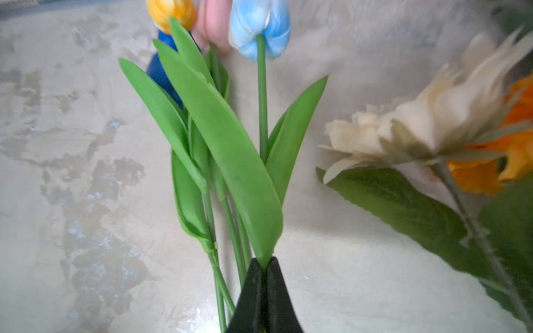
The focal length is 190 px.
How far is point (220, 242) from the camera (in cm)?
15.4
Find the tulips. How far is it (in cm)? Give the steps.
Pixel: (259, 25)
Edges: (228, 31), (290, 31)
Size in the image = 290 - 228 = 62 px
Physical size: about 3.4 cm
Distance from the camera = focal length * physical size / size in the image = 190 * 3.4 / 62 = 10.4 cm
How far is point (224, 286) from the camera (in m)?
0.140
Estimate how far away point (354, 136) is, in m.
0.098
